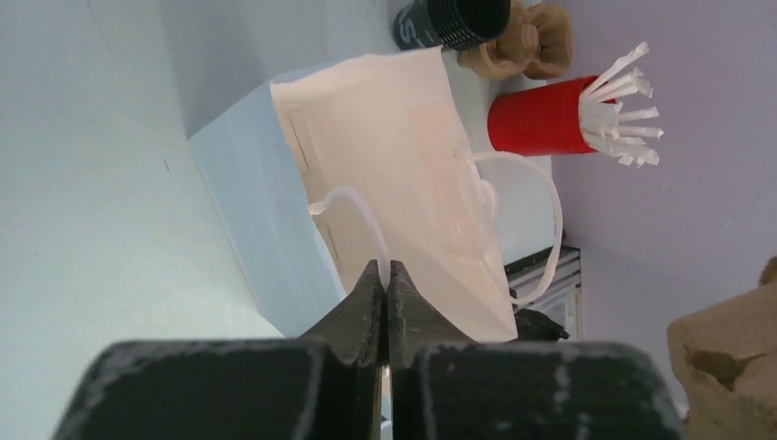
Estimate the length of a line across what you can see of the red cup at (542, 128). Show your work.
Physical span ≈ 9.8 cm
Edge pixels: (541, 87), (544, 155)
Apparent span = sqrt((544 - 541)^2 + (155 - 87)^2) = 68 px
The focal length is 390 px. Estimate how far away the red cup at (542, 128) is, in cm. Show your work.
Distance from the camera = focal length * physical span / apparent span = 390 * 9.8 / 68 = 56.2 cm
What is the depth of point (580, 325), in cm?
83.8
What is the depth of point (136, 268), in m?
0.378
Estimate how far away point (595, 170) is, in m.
0.746
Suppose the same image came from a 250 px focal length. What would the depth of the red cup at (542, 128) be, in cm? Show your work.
Distance from the camera = focal length * physical span / apparent span = 250 * 9.8 / 68 = 36.0 cm
